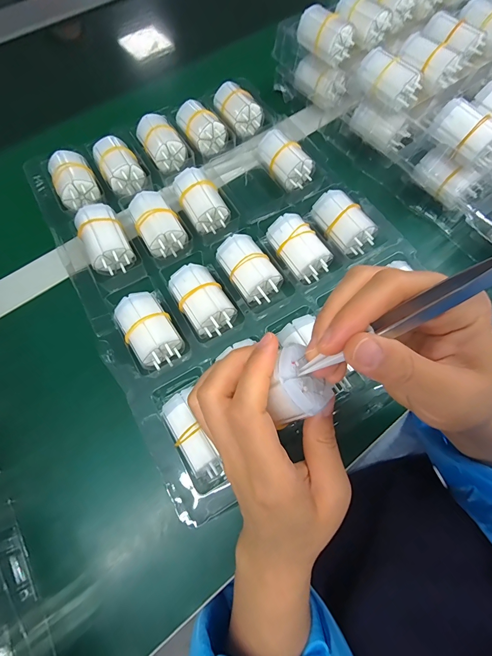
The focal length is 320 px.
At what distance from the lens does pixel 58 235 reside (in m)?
0.309

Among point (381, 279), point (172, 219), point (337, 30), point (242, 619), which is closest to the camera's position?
point (381, 279)

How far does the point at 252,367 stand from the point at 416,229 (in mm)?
293

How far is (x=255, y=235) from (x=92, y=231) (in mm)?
149

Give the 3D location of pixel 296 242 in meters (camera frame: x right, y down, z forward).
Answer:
(0.045, -0.077, 0.282)

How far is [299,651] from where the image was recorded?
0.623 feet

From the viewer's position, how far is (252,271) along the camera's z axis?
10.90 inches

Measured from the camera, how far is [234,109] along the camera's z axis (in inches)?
13.96

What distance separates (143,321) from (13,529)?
6.91 inches

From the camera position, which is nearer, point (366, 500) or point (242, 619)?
point (242, 619)

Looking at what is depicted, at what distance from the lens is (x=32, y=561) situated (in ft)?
0.742

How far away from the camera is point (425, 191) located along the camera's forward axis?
1.103 ft

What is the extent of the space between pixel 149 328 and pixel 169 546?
0.160m

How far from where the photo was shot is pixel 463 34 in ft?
1.072

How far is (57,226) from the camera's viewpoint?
1.010ft

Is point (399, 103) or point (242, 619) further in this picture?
point (399, 103)

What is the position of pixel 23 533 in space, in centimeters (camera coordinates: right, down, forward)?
(-16.3, 15.1, 23.2)

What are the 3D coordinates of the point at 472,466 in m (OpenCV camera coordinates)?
(0.158, 0.097, 0.221)

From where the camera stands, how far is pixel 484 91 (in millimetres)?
297

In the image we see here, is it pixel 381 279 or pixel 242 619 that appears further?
pixel 242 619

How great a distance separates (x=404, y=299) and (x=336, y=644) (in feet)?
0.699

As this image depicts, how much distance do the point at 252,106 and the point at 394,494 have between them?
0.428 metres

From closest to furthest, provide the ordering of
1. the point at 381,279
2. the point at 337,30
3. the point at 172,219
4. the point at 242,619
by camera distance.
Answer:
the point at 381,279 < the point at 242,619 < the point at 172,219 < the point at 337,30
